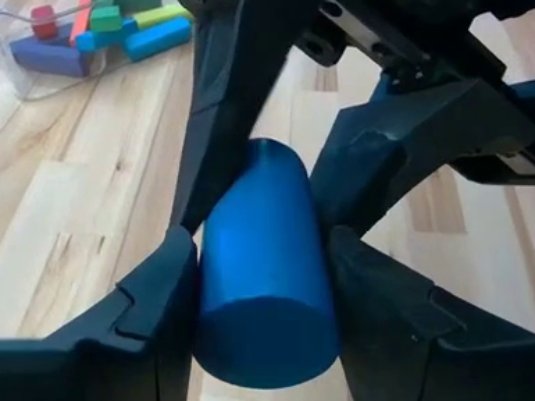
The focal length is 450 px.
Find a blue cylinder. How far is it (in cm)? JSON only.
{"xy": [263, 266], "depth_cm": 8.8}
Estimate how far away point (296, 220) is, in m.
0.10
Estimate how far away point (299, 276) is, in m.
0.09
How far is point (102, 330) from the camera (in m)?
0.06
